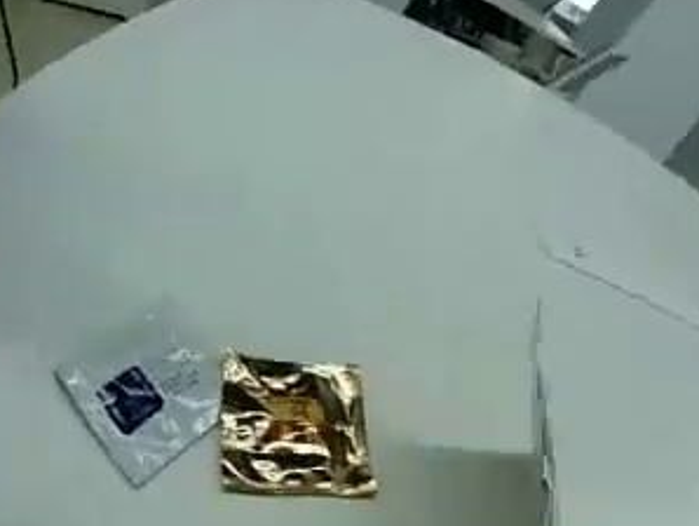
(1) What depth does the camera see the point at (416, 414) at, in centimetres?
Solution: Roughly 22.8 centimetres
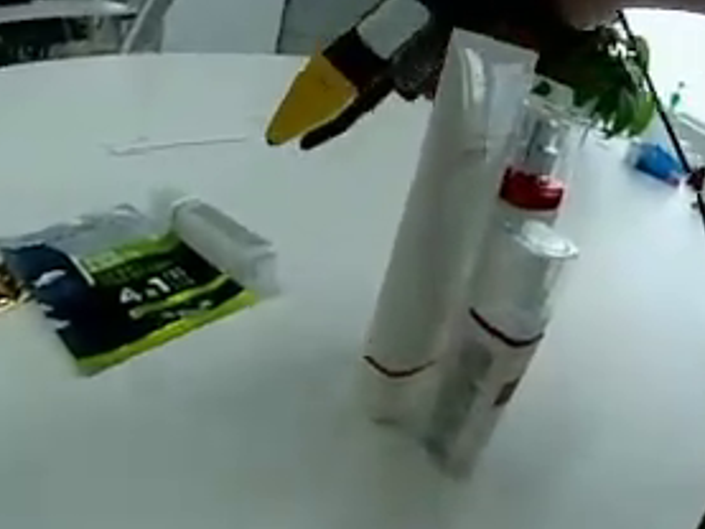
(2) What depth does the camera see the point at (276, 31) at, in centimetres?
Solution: Roughly 301.3 centimetres
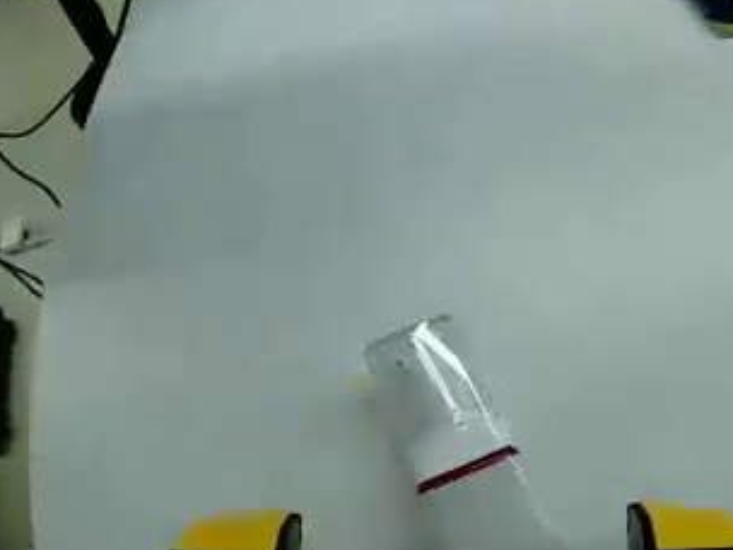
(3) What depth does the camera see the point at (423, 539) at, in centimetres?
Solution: Roughly 13.6 centimetres
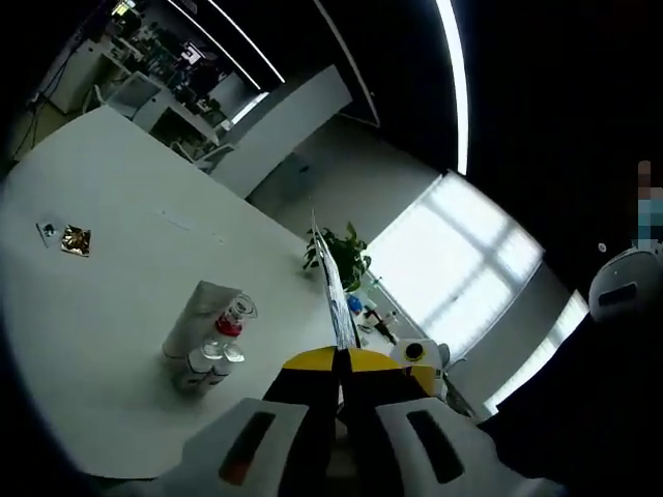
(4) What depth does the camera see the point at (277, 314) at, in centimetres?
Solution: Roughly 62.6 centimetres
